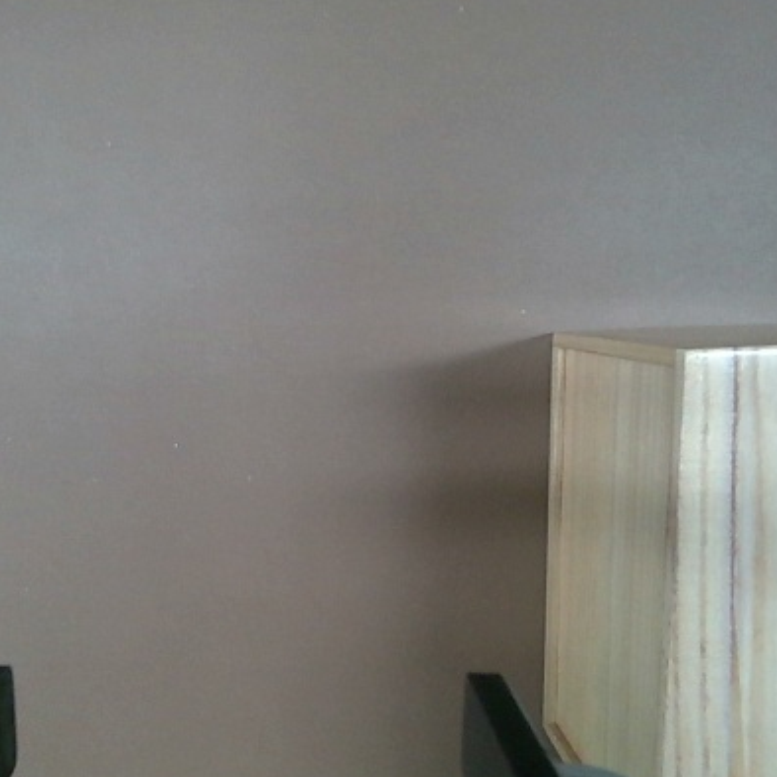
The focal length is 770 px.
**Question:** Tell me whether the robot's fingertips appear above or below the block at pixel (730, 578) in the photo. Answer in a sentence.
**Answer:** In the photo, the robot's fingertips are below the block at pixel (730, 578).

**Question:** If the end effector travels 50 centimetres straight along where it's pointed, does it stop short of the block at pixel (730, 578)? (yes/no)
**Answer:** no

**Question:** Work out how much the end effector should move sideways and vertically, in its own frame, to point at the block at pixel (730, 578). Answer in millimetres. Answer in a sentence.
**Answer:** To line the gripper up with the block at pixel (730, 578) in its own frame, it should move 257 millimetres to the right and 45 millimetres down.

